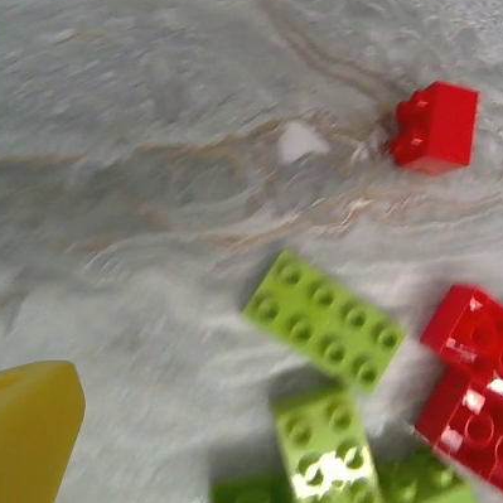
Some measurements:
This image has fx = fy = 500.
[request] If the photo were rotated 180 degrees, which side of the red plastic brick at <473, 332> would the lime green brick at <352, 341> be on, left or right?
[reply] Right.
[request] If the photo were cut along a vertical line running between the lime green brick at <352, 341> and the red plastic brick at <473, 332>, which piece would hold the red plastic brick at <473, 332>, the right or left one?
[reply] Right.
